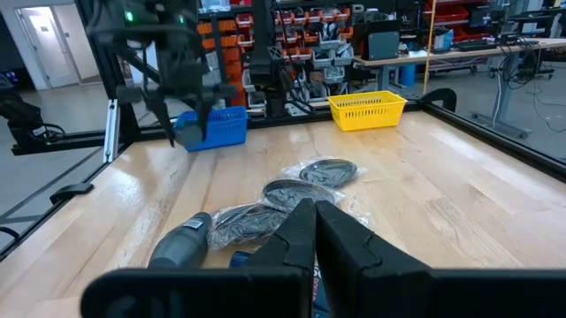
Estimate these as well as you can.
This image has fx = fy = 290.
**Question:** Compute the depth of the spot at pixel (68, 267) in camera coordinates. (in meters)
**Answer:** About 0.323 meters.

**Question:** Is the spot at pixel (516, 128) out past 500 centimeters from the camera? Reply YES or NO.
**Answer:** NO.

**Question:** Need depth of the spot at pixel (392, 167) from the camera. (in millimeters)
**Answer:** About 469 millimeters.

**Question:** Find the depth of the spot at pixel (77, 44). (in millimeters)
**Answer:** About 4274 millimeters.

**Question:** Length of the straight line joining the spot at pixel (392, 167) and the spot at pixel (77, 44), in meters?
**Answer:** About 5.309 meters.

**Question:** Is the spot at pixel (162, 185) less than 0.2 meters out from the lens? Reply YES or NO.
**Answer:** NO.

